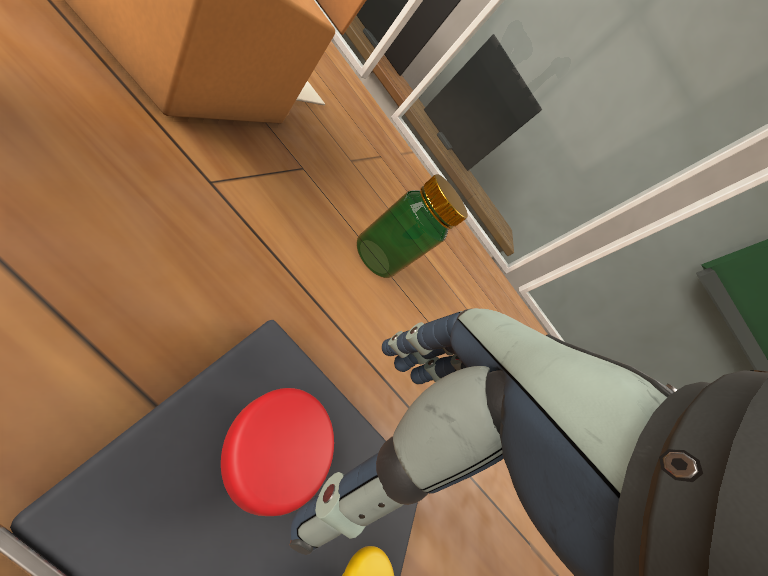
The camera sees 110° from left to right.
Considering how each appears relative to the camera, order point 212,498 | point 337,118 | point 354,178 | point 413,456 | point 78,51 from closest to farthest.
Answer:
point 413,456
point 212,498
point 78,51
point 354,178
point 337,118

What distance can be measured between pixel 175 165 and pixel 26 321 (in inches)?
6.09

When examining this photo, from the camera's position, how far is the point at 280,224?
28.3 cm

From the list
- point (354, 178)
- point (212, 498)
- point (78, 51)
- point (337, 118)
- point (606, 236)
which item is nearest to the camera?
point (212, 498)

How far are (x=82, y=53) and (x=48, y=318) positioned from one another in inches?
9.13

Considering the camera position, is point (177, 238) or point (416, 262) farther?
point (416, 262)

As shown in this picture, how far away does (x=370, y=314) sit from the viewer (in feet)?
1.035

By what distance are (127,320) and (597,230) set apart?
2278 millimetres

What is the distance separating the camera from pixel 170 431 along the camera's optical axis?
129mm

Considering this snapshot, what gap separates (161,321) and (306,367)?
95 millimetres

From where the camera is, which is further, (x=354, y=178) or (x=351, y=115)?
(x=351, y=115)

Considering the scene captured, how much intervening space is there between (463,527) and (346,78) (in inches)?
34.84

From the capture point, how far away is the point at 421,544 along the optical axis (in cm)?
22.3

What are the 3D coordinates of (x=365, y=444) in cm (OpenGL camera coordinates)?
(-1.4, -11.5, -19.8)

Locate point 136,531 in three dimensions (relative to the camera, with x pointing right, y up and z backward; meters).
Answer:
(-0.099, -0.097, -0.108)

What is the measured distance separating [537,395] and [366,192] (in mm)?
443

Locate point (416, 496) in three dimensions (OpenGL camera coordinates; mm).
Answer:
(9, -61, -79)

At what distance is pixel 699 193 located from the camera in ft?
5.004

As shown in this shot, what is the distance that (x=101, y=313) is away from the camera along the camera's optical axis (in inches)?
6.01

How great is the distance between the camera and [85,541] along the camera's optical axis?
0.325 feet

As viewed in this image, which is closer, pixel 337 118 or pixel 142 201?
pixel 142 201

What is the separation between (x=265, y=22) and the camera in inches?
9.24

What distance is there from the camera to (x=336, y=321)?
27.3 centimetres
